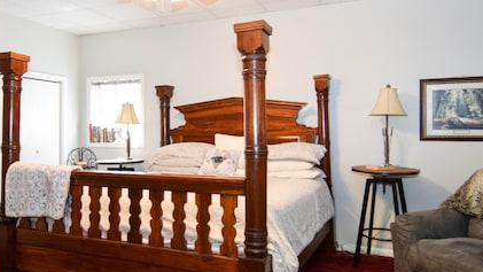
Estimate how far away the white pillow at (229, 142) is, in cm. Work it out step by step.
Endpoints: (214, 141), (245, 144)
Real size: about 31.6 cm
Apparent size = sqrt((245 - 214)^2 + (144 - 141)^2) = 31 px
Focal length: about 420 px
Distance = focal length * real size / apparent size = 420 * 31.6 / 31 = 428.1 cm
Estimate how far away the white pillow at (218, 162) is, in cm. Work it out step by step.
Endpoints: (201, 164), (237, 164)
Real size: about 33.3 cm
Apparent size = 237 - 201 = 36 px
Distance = focal length * real size / apparent size = 420 * 33.3 / 36 = 388.5 cm
